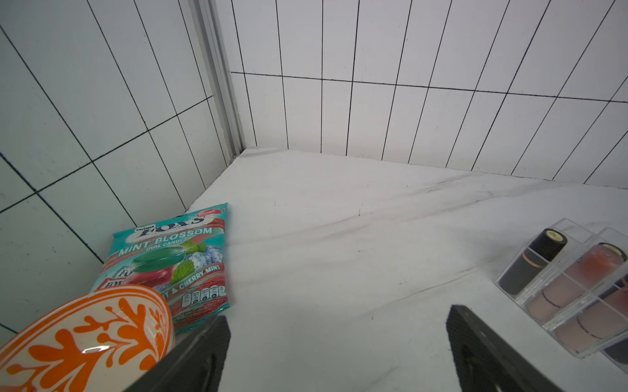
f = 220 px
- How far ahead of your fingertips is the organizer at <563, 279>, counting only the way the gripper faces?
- 3.1 in
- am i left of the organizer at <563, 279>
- Yes
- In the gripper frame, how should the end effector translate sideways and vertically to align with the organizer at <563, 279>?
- Right 8.2 in and down 2.4 in
